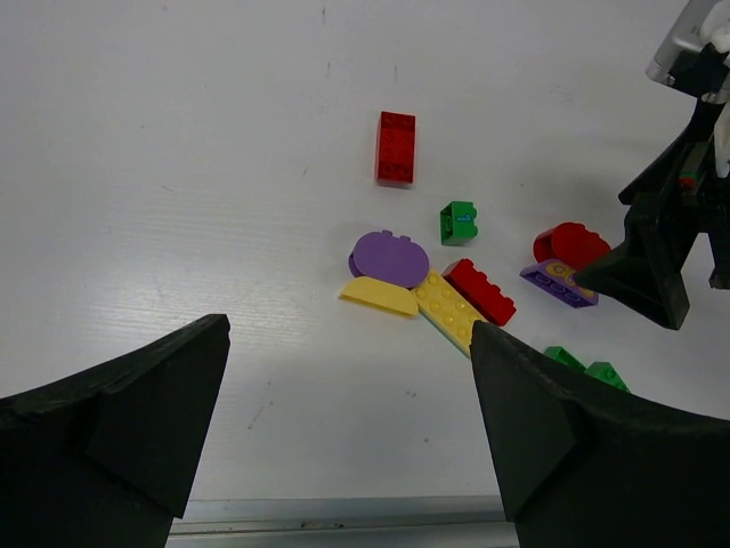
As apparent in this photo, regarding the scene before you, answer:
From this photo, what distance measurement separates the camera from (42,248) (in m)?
0.35

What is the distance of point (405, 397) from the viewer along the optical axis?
0.38 metres

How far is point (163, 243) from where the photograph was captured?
0.36 m

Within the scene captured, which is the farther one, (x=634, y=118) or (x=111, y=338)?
(x=634, y=118)

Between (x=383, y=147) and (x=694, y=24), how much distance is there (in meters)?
0.23

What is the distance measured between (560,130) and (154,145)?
1.254ft

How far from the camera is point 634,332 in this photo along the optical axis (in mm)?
425

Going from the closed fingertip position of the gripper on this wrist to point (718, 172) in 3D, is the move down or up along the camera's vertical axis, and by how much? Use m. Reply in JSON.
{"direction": "up", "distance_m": 0.072}

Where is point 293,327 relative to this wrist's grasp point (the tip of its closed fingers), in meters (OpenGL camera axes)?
(-0.053, -0.024, -0.222)

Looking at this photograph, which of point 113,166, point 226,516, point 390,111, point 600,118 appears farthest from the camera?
point 600,118

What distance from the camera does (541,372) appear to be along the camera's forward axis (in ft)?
0.31

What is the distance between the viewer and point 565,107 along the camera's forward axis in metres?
0.45

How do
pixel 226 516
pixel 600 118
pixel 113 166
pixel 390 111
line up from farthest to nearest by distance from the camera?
1. pixel 600 118
2. pixel 390 111
3. pixel 113 166
4. pixel 226 516

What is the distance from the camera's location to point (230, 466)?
34.7cm

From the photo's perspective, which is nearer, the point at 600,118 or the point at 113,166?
the point at 113,166

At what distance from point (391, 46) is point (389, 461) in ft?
1.25

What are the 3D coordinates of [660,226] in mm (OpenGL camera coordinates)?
(155, 27, -233)

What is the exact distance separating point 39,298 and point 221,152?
0.18 metres

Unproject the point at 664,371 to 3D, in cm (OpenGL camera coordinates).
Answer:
(28.7, -8.9, -42.5)

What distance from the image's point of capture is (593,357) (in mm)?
414

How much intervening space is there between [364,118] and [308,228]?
0.12m

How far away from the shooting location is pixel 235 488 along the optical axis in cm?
34.5

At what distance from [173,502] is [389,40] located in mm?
434

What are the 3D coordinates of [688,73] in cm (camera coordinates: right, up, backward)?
(15.7, 9.9, -21.5)

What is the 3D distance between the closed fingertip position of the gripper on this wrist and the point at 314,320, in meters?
0.23

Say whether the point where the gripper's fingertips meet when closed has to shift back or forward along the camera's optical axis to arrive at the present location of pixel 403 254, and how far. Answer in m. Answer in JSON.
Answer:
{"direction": "forward", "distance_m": 0.216}
